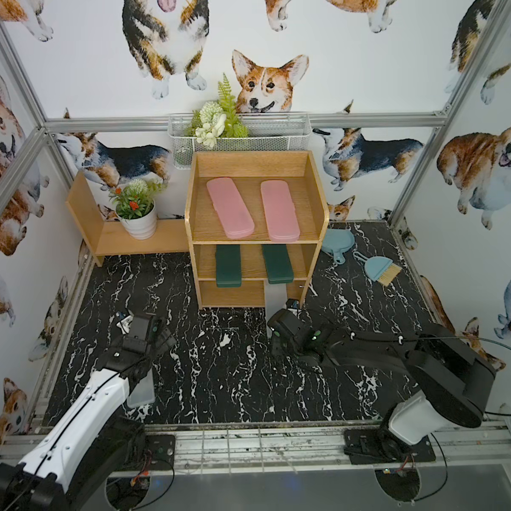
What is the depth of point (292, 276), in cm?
85.9
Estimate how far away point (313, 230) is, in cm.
78.0
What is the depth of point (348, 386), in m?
0.86
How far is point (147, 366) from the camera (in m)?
0.63
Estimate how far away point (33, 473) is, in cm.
41.0
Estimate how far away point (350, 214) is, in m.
1.26
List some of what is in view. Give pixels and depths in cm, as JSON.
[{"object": "wooden three-tier shelf", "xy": [307, 197], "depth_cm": 86.2}, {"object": "red flower plant white pot", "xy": [136, 207], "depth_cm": 99.4}, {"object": "low wooden corner shelf", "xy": [105, 238], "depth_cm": 111.7}]
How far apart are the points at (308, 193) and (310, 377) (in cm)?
50.4
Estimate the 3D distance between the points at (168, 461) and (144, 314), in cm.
36.4
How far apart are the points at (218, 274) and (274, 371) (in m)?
0.31
